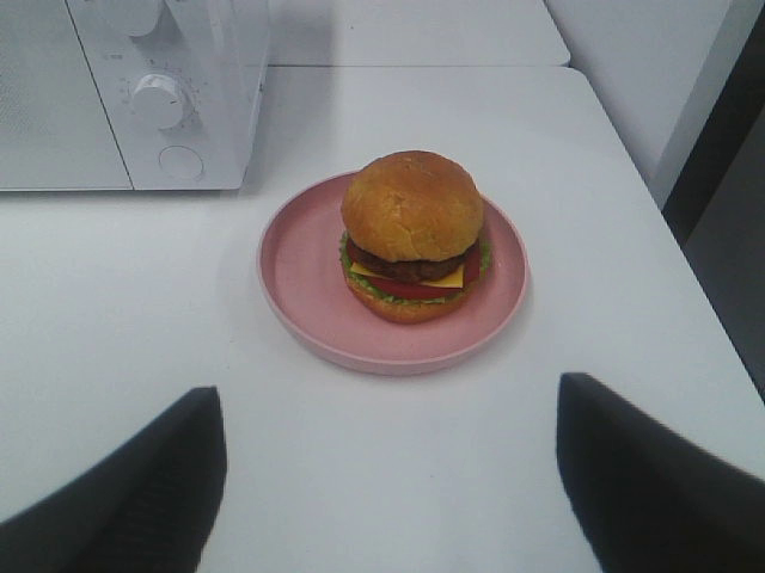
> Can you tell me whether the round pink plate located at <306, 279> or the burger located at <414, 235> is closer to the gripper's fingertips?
The burger.
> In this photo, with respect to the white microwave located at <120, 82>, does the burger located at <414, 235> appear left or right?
Right.
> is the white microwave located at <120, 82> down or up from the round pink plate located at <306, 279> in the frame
Up.
